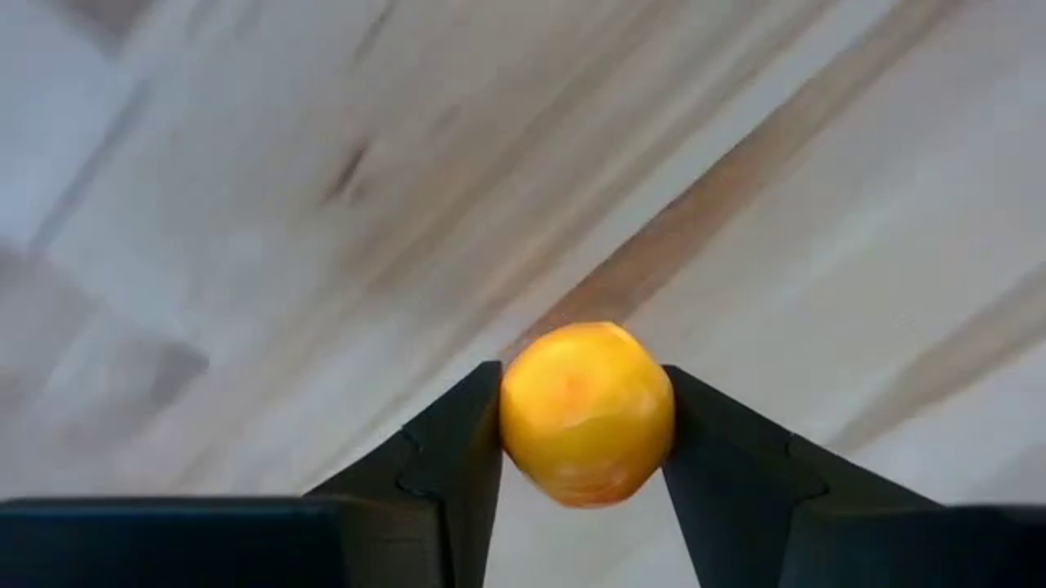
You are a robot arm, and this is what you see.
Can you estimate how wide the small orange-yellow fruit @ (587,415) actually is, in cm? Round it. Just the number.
3
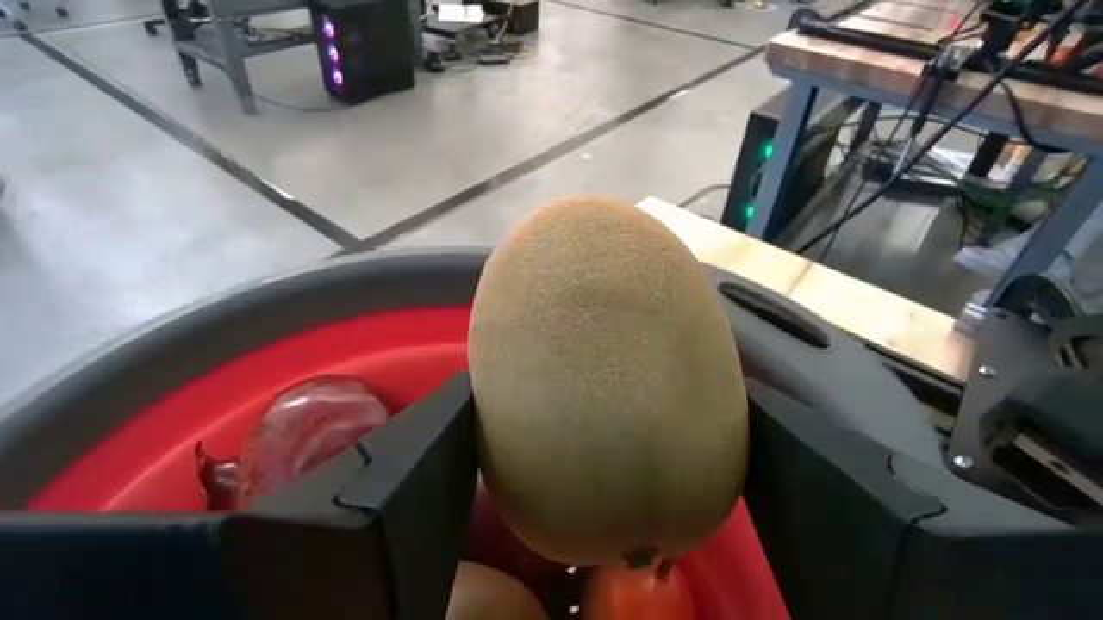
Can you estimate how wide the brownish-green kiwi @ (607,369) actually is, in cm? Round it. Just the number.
4
